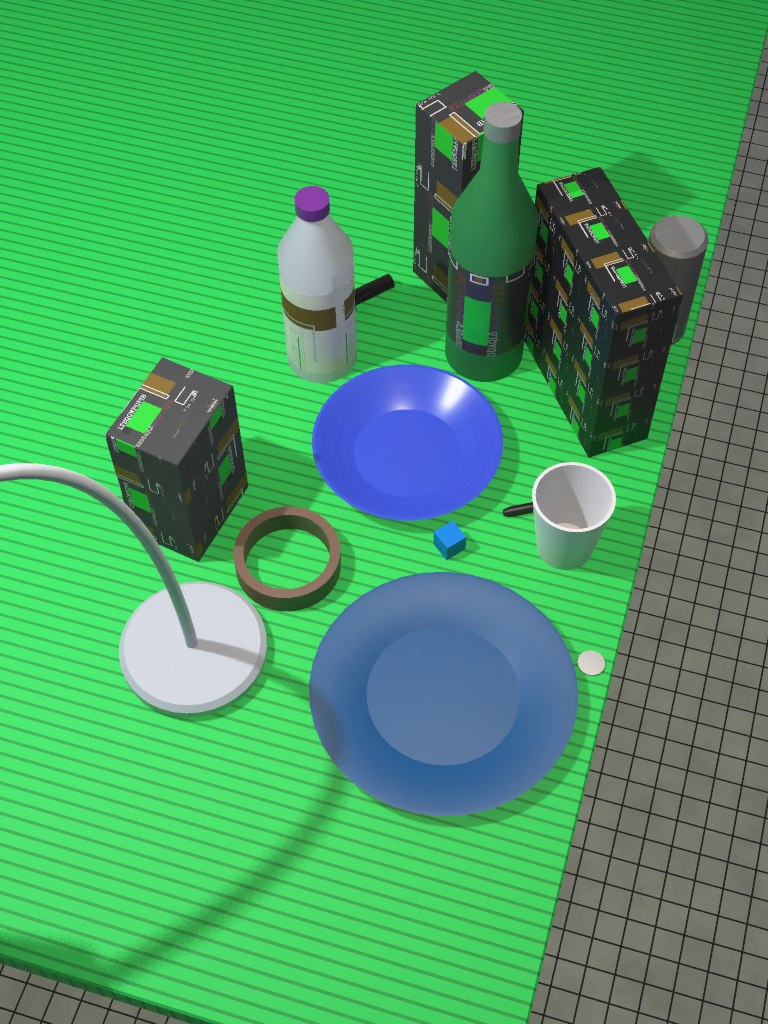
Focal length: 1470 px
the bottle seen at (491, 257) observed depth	1.26 m
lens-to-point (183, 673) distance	1.22 m
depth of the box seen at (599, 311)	1.22 m
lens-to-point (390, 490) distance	1.34 m
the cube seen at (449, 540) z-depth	1.29 m
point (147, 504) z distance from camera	1.26 m
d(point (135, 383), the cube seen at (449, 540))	0.35 m
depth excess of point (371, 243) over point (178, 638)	0.27 m
